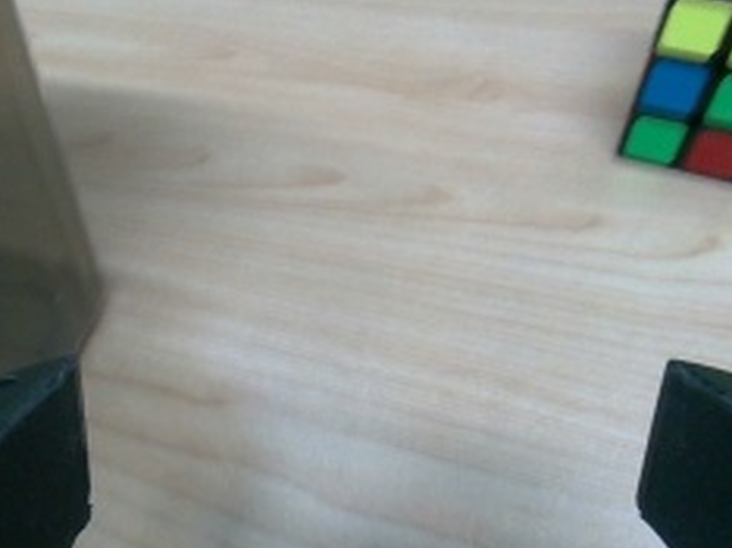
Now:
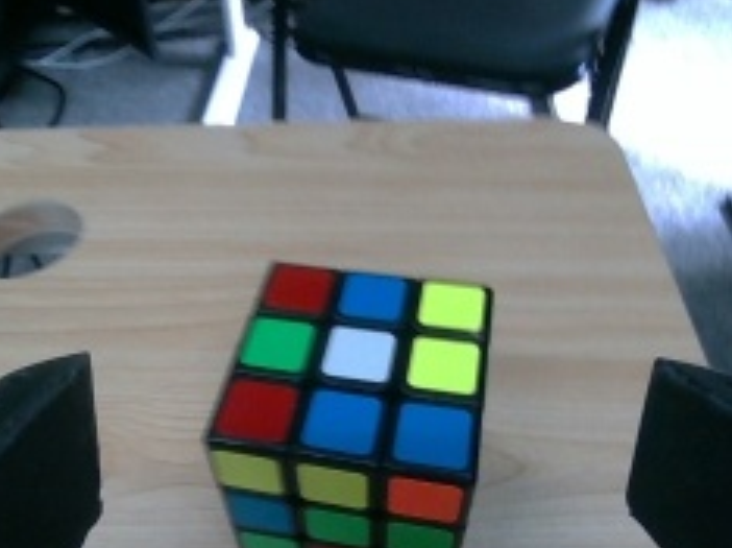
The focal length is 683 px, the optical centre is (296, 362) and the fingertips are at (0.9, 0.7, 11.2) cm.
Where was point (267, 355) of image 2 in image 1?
out of view
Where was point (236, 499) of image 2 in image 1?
[659, 73]
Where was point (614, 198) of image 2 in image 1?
out of view
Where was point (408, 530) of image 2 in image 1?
out of view
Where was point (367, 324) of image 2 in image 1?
out of view
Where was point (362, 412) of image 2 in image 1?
out of view
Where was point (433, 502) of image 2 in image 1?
out of view
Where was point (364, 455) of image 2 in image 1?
out of view
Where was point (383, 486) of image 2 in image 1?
out of view
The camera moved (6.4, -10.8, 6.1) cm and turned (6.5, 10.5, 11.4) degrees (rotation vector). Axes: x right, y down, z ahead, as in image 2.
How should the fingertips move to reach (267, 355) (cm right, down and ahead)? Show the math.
Match in image 1: out of view, so can't triangulate
Depth by eye ≈ 15.3 cm
Right of the camera = (x − centre x) × depth ÷ focal length = (267 − 296) × 15.3 ÷ 683 = -0.6 cm
Down from the camera = (y − centre y) × depth ÷ focal length = (355 − 362) × 15.3 ÷ 683 = -0.2 cm
From the fingertips = (right, down, depth) − fingertips = (-0.6, -0.2, 15.3) − (0.9, 0.7, 11.2) = (-1.5, -0.9, 4.1) cm
Would the fingertips close on that exact spot? no
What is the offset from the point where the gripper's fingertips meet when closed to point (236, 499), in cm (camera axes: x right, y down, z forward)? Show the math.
Match in image 1: (659, 73)
Lens distortion: small
With the camera's turn undone = (659, 73) rotated by (-6.5, -10.5, -11.4) degrees = (452, 129)
Disparity in y = 129 − 499 = -370 px
Pixels from centre = 129 − 362 = -233 px
Depth = (focal length × move down − pixels from centre × move ahead) ÷ disparity = (683 × (-10.8) − (-233) × 6.1) ÷ (-370) = (-7376.4 − (-1421.3)) ÷ (-370) = -5955.1 ÷ (-370) = 16.1 cm
Right of the camera = (x − centre x) × depth ÷ focal length = (236 − 296) × 16.1 ÷ 683 = -1.4 cm
Down from the camera = (y − centre y) × depth ÷ focal length = (499 − 362) × 16.1 ÷ 683 = 3.2 cm
From the fingertips = (right, down, depth) − fingertips = (-1.4, 3.2, 16.1) − (0.9, 0.7, 11.2) = (-2.3, 2.5, 4.9) cm
Would the fingertips close on that exact spot? no
